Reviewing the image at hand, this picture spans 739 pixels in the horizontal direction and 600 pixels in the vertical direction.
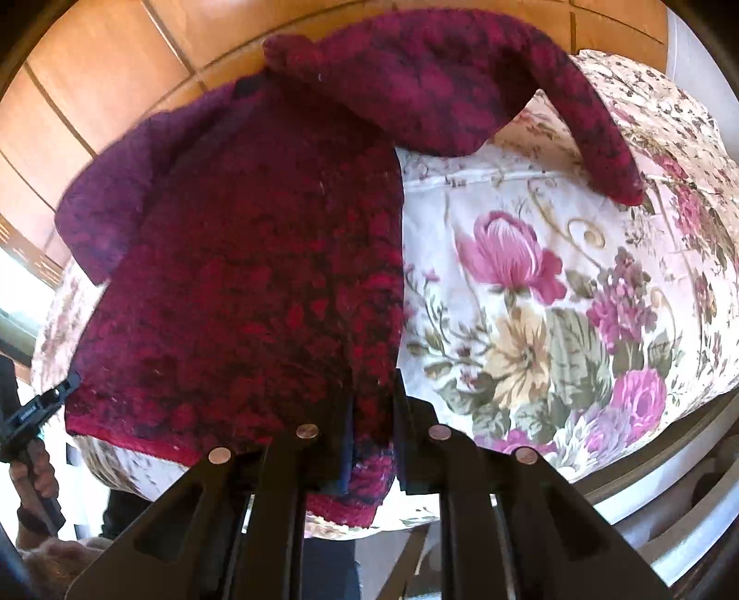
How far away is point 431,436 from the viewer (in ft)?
0.258

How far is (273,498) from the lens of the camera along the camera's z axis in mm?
55

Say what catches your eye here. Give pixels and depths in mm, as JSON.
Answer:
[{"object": "sweater", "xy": [259, 258], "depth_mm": 193}, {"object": "floral cloth", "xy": [554, 300], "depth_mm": 128}]

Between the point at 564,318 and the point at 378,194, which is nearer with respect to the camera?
the point at 564,318

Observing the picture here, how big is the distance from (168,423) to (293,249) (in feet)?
0.480

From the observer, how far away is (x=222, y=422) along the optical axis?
139 mm

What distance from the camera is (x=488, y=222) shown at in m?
0.151

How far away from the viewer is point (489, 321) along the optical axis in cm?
13.4

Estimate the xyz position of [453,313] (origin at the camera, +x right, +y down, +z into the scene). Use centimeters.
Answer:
(4.4, 0.2, 13.9)

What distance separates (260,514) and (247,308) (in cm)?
14.7

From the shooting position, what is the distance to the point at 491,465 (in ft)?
0.228

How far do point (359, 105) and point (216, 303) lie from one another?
0.182 metres

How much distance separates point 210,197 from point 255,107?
191 mm

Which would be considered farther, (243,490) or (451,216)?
(451,216)

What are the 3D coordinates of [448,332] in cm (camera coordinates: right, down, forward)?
(4.1, 1.1, 13.7)

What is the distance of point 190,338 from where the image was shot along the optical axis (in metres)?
0.175

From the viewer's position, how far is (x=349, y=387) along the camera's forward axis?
0.364ft

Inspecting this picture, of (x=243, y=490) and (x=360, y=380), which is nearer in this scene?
(x=243, y=490)
